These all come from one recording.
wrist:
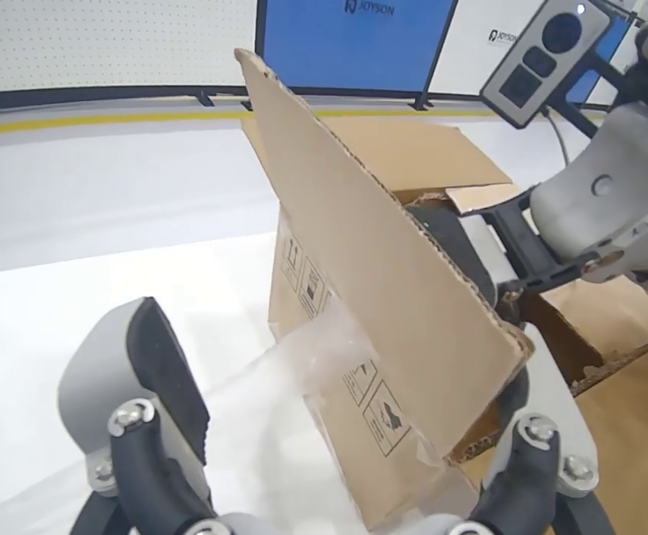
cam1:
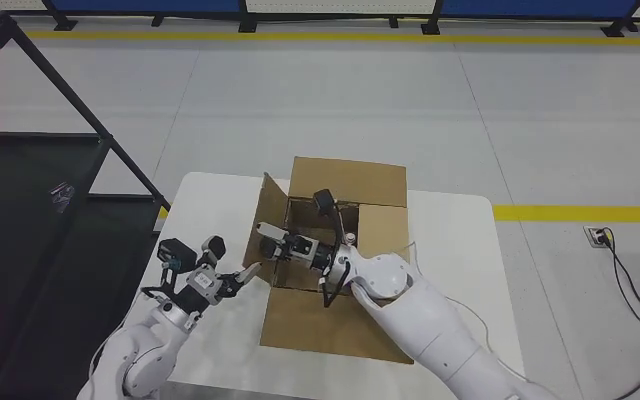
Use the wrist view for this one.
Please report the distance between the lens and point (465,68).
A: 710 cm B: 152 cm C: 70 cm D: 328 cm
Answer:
D: 328 cm
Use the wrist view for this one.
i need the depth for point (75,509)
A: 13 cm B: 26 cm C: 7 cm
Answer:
B: 26 cm
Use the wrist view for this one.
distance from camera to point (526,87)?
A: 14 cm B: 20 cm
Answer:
B: 20 cm
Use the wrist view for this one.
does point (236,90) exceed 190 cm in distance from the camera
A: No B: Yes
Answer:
B: Yes
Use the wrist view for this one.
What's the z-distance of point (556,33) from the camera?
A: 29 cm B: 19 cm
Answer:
B: 19 cm
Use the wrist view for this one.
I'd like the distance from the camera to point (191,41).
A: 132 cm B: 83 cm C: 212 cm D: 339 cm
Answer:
C: 212 cm
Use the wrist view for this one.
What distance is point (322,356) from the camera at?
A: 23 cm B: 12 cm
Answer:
A: 23 cm
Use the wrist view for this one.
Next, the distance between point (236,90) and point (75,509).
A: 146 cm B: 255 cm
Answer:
B: 255 cm
